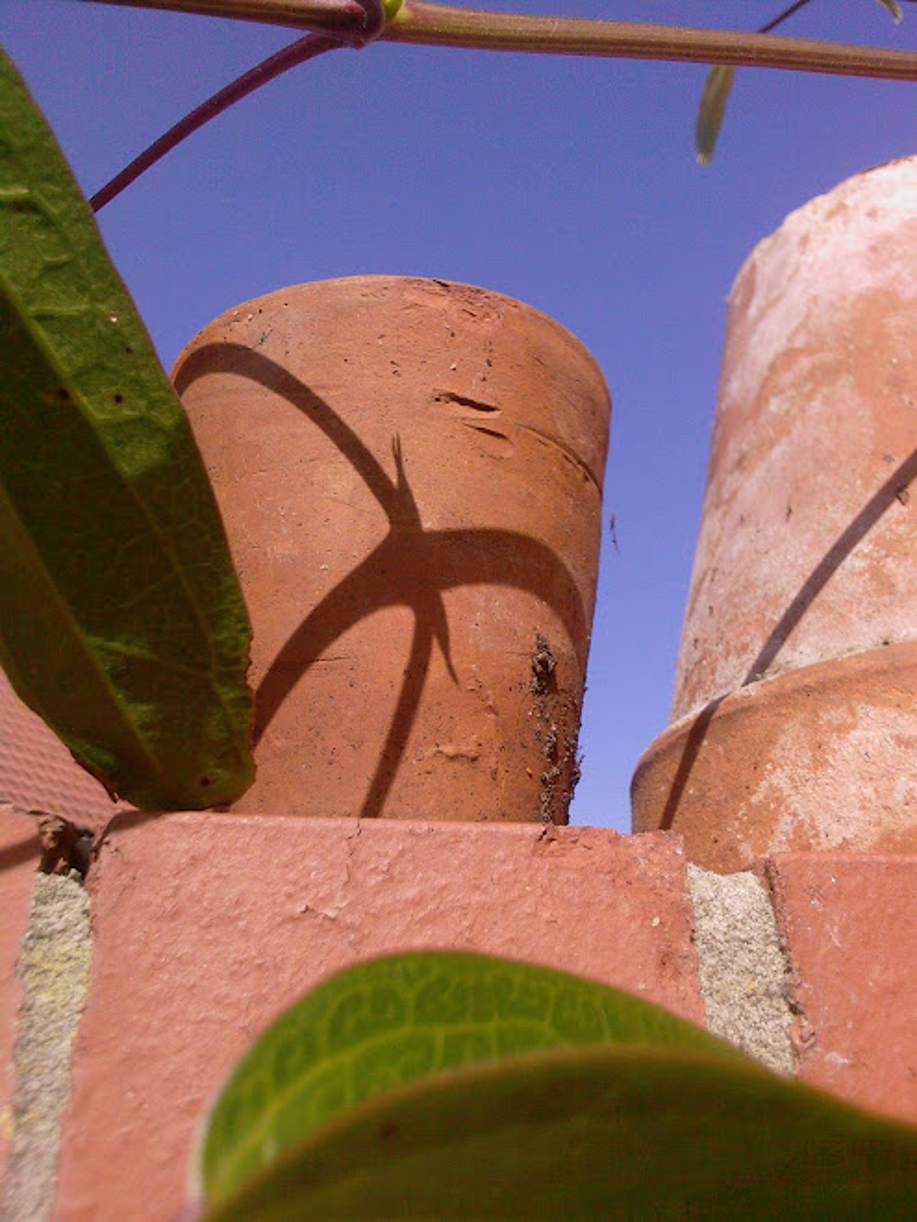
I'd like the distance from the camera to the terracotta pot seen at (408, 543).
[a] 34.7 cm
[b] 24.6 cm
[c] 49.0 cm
b
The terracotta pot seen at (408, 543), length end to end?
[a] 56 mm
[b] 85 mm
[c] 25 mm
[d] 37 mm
b
